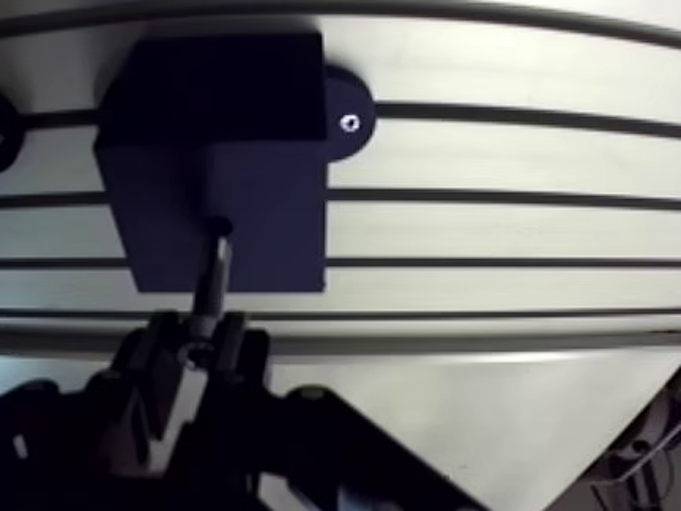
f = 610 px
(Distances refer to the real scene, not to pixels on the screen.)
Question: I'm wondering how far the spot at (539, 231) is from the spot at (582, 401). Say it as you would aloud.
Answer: Twenty centimetres

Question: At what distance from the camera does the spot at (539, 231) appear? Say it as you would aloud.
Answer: Thirty-one centimetres

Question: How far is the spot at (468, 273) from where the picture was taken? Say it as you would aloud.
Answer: Thirty-four centimetres

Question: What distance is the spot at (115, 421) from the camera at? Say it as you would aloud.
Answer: Eleven centimetres

